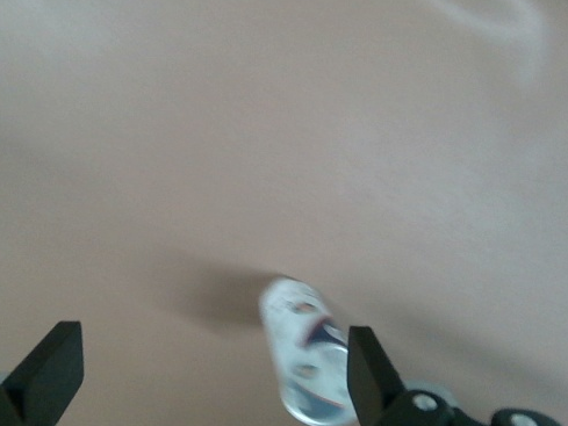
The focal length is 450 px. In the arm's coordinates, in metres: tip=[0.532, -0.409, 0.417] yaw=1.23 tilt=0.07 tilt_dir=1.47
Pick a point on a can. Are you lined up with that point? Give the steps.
Can: pixel (308, 348)
Where the gripper would land: (214, 205)
Offset right in the image ≈ 0.084 m
Offset up in the image ≈ -0.114 m
Image right, in the arm's axes = (cos(yaw), sin(yaw)) = (cos(1.23), sin(1.23)) = (0.334, 0.942)
Image up, in the arm's axes = (-sin(yaw), cos(yaw)) = (-0.942, 0.334)
Move = offset right × image right + offset up × image up = 0.084 × (0.334, 0.942) + (-0.114) × (-0.942, 0.334) = (0.135, 0.041) m
Target = tip + move = (0.532, -0.409) + (0.135, 0.041) = (0.667, -0.368) m
Distance to move = √(0.135² + 0.041²) = 0.141 m
Lined up (within 0.02 m)? 0.141 ≥ 0.02, so no
